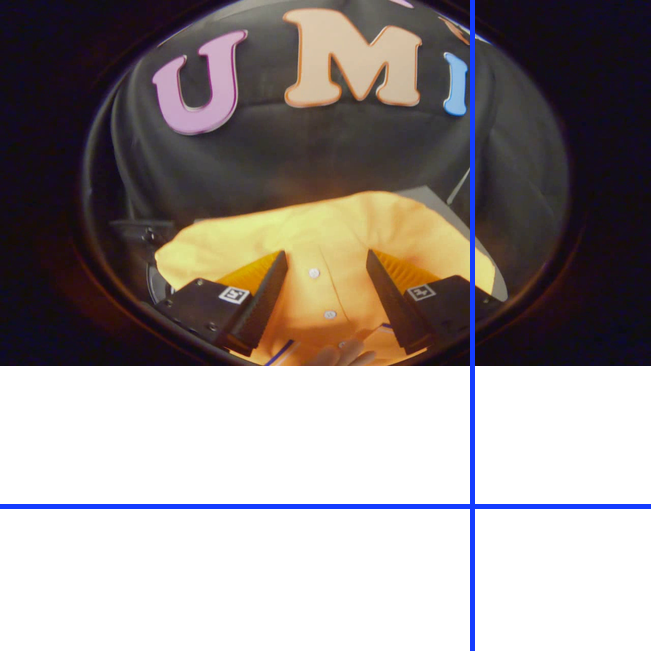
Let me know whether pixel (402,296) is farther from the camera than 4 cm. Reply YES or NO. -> YES
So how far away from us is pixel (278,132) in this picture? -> Pixel (278,132) is at a depth of 34.2 cm.
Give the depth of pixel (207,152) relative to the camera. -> The camera is separated from pixel (207,152) by 33.7 cm.
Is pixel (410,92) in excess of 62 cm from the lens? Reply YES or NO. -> NO
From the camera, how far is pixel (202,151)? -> Seen from the camera, pixel (202,151) lies at a depth of 33.0 cm.
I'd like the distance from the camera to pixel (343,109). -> The scene depth at pixel (343,109) is 32.7 cm.
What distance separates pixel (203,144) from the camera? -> Pixel (203,144) lies at roughly 31.8 cm from the camera.
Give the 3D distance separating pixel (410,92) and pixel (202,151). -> Straight-line distance, pixel (410,92) to pixel (202,151): 55.6 cm.
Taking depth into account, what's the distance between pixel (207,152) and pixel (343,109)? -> The distance of pixel (207,152) from pixel (343,109) is about 36.1 cm.
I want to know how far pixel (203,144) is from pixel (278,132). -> Measured in 3D, the distance from pixel (203,144) to pixel (278,132) is 21.0 cm.
